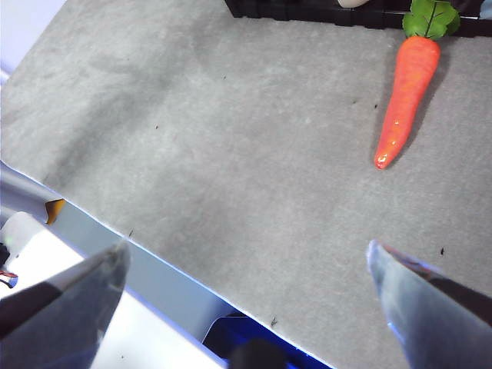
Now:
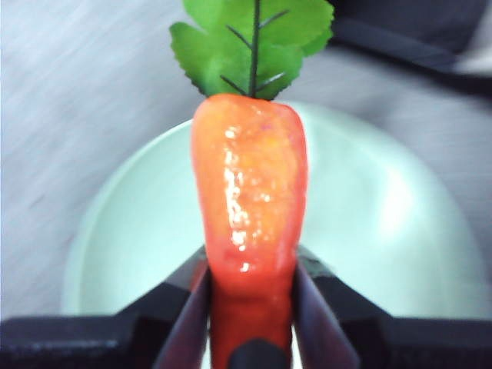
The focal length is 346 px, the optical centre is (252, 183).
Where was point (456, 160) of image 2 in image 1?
[351, 58]
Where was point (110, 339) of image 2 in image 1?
on the gripper
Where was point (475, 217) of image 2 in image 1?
[358, 80]
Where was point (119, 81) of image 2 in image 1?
[186, 65]
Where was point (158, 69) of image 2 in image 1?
[205, 54]
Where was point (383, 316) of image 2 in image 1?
on the gripper
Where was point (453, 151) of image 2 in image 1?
[350, 54]
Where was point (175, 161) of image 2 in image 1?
[219, 93]
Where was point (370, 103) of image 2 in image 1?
[311, 43]
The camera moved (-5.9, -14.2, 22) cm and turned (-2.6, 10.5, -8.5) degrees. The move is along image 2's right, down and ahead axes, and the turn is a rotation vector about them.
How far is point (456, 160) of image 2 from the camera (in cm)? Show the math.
Same point in image 1: (351, 58)
Lens distortion: small
Without the rotation = (351, 58) rotated by (2.6, -10.5, 8.5) degrees = (304, 56)
Shift in x = 304 - 456 = -152 px
Pixels from centre = 304 - 252 = 52 px
Depth = (focal length * move right - pixels from centre * move ahead) / shift = (346 * (-5.9) - 52 * 22) / (-152) = (-2041.4 - 1144) / (-152) = -3185.4 / (-152) = 21.0 cm
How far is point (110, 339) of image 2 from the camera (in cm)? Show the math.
Same point in image 1: it moves with the camera, so can't triangulate
Estimated depth: about 6.1 cm
